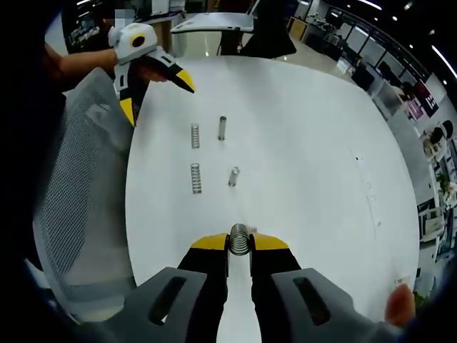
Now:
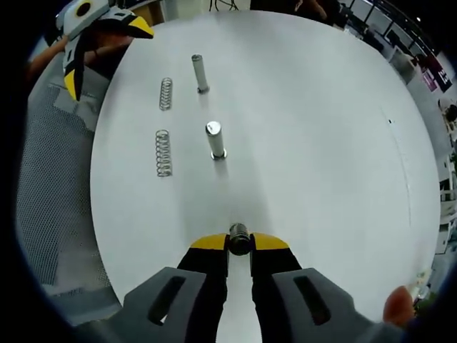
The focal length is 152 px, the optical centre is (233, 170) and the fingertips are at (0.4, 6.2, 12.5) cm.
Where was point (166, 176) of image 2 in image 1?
[198, 194]
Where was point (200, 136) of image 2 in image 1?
[220, 170]
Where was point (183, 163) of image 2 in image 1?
[209, 187]
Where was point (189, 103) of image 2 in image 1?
[212, 145]
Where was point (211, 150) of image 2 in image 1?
[228, 179]
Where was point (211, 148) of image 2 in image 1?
[229, 178]
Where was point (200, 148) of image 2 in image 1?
[220, 178]
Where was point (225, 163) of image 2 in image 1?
[235, 189]
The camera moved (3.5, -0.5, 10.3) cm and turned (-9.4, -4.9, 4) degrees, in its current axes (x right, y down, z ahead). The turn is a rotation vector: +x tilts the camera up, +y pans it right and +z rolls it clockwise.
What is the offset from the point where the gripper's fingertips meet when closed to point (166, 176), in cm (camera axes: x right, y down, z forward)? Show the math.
Match in image 1: (198, 194)
Lens distortion: small
Without the rotation = (198, 194) rotated by (9.4, 4.9, -4) degrees = (213, 171)
Shift in x = 213 − 166 = 47 px
Pixels from centre = 213 − 233 = -20 px
Depth = (focal length × move right − pixels from centre × move ahead) / shift = (152 × 3.5 − (-20) × 10.3) / 47 = (532 − (-206)) / 47 = 738 / 47 = 15.7 cm
Right of the camera ≈ -7.5 cm
Down from the camera ≈ 0.7 cm
Offset = (right, down, depth) − fingertips = (-7.5, 0.7, 15.7) − (0.4, 6.2, 12.5) = (-7.9, -5.5, 3.2) cm
Would the fingertips close on that exact spot? no
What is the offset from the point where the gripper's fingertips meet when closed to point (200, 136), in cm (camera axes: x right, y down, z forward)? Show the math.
Match in image 1: (220, 170)
Lens distortion: small
Without the rotation = (220, 170) rotated by (9.4, 4.9, -4) degrees = (232, 145)
Shift in x = 232 − 200 = 32 px
Pixels from centre = 232 − 233 = -1 px
Depth = (focal length × move right − pixels from centre × move ahead) / shift = (152 × 3.5 − (-1) × 10.3) / 32 = (532 − (-10.3)) / 32 = 542.3 / 32 = 16.9 cm
Right of the camera ≈ -3.9 cm
Down from the camera ≈ -4.0 cm
Offset = (right, down, depth) − fingertips = (-3.9, -4.0, 16.9) − (0.4, 6.2, 12.5) = (-4.3, -10.2, 4.4) cm
Would the fingertips close on that exact spot? no
